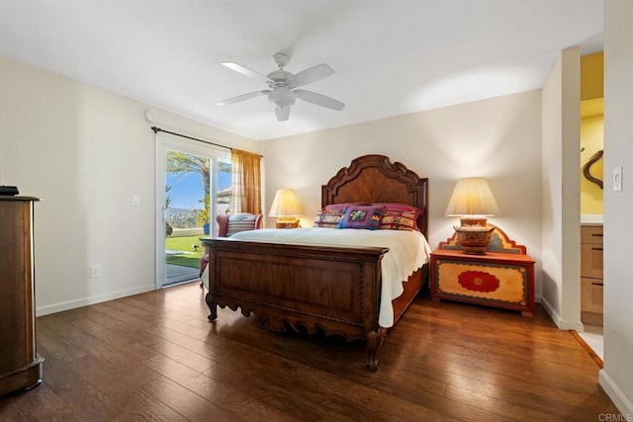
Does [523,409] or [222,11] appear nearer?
[523,409]

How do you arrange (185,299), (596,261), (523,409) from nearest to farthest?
(523,409) → (596,261) → (185,299)

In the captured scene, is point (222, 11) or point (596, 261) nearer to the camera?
point (222, 11)

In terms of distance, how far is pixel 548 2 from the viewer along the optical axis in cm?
178

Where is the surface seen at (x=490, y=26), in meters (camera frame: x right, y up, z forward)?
(1.30, 1.38, 2.01)

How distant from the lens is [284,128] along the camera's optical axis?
4496mm

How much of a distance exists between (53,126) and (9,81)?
450 mm

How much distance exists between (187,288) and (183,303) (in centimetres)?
73

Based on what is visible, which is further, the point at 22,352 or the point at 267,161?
the point at 267,161

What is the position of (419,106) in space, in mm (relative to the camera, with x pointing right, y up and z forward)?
(1345, 1364, 3496)

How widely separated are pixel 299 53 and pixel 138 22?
121 centimetres

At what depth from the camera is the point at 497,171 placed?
3.21 meters

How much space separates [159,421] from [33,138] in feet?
9.50

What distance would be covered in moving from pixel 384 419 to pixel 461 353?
920 mm

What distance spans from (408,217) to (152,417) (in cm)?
292

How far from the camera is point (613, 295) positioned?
1.42 m

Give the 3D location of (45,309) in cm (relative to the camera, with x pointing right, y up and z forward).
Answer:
(-263, -96, 261)

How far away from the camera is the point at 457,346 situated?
199cm

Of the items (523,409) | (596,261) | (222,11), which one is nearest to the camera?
(523,409)

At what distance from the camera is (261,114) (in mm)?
3799

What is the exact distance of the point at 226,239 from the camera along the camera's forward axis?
238cm

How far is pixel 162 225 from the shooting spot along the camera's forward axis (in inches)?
142

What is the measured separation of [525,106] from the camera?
10.0 ft
